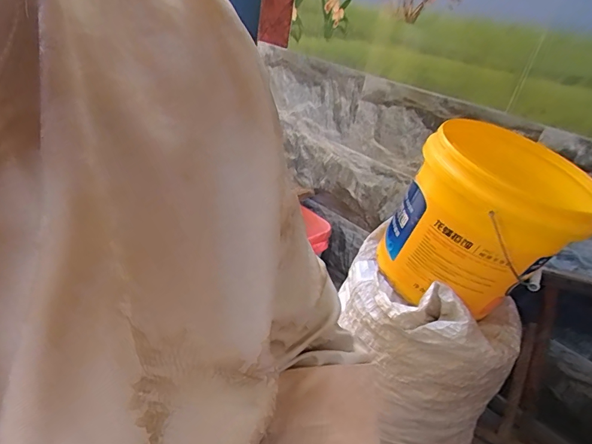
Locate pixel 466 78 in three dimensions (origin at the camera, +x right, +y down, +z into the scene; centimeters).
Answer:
(35.2, -29.9, 88.1)

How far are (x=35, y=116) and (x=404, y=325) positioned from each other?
0.638 metres

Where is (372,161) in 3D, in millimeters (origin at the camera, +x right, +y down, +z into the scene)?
(196, -158, 1080)

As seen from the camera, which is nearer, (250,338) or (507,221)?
(250,338)

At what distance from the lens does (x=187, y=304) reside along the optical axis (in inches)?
6.15

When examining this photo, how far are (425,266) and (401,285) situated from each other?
6.4cm

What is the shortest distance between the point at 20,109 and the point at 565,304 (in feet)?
3.083

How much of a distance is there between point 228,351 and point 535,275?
650 millimetres

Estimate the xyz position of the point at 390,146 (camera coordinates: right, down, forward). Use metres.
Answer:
(0.231, -0.188, 1.029)

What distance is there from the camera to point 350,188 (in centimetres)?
115.8

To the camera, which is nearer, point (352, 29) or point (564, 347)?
point (564, 347)

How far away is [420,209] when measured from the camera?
0.680m

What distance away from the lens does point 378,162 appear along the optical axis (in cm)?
106.6

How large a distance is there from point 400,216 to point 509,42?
35.9 centimetres

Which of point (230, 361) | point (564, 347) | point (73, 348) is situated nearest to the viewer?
point (73, 348)

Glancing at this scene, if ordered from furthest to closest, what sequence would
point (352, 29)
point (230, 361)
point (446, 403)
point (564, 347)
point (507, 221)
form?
1. point (352, 29)
2. point (564, 347)
3. point (446, 403)
4. point (507, 221)
5. point (230, 361)

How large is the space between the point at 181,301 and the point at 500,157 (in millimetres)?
782

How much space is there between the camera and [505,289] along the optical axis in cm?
65.4

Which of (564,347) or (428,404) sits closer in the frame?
(428,404)

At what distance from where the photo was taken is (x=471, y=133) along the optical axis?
2.612ft

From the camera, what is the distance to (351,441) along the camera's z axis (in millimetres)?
257

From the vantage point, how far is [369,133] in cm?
106.4

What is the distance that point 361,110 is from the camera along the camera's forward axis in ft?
3.469
